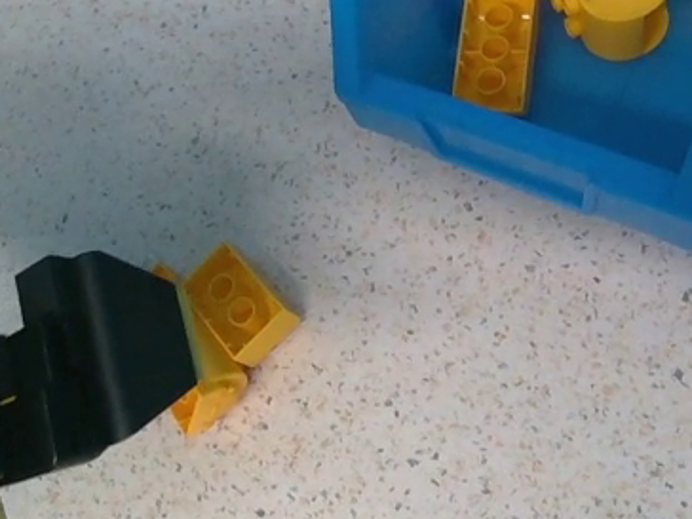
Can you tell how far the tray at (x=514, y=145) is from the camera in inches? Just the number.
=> 10.9
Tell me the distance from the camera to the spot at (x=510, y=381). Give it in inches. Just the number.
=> 12.0
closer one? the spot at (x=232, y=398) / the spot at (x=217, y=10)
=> spot at (x=232, y=398)
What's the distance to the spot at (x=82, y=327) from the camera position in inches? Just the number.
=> 9.0
